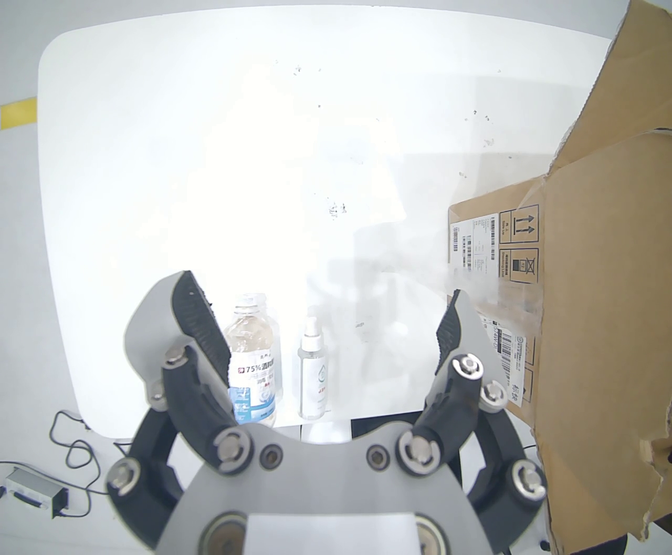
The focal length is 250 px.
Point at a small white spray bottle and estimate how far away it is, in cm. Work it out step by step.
Pixel: (311, 353)
Opposite edges: (311, 317), (313, 419)
Apparent size = √((313 - 311)² + (419 - 317)²) = 102 px
Actual size ≈ 14.0 cm
Depth = focal length · actual size / apparent size = 250 · 14.0 / 102 = 34.3 cm
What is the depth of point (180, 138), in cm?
32.3
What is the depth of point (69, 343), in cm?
33.8
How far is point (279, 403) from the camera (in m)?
0.369
